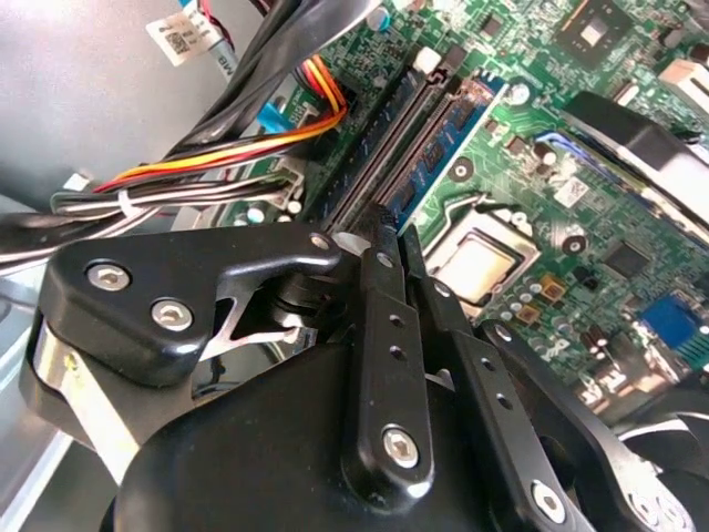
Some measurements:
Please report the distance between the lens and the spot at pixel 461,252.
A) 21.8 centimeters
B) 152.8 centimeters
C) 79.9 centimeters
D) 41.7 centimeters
A
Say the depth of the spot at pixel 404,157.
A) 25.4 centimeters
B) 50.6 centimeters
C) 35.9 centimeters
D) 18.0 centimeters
D
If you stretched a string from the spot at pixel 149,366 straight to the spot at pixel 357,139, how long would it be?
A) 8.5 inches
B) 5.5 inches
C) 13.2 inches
B
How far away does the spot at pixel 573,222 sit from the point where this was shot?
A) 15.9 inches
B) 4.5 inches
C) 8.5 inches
C
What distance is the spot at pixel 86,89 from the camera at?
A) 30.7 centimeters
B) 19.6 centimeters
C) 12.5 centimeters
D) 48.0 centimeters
B
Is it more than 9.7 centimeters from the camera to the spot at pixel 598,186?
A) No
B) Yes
B
